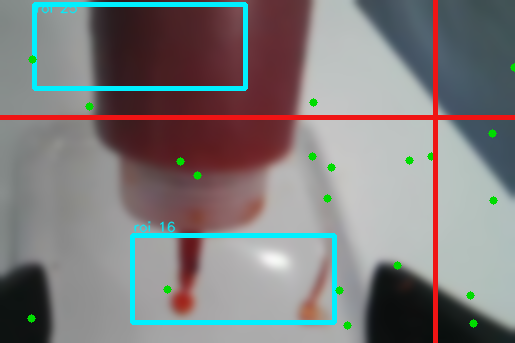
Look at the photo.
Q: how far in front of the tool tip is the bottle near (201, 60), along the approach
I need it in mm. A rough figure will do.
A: 19mm
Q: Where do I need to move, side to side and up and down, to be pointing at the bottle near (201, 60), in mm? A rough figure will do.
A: 1mm left, 62mm up
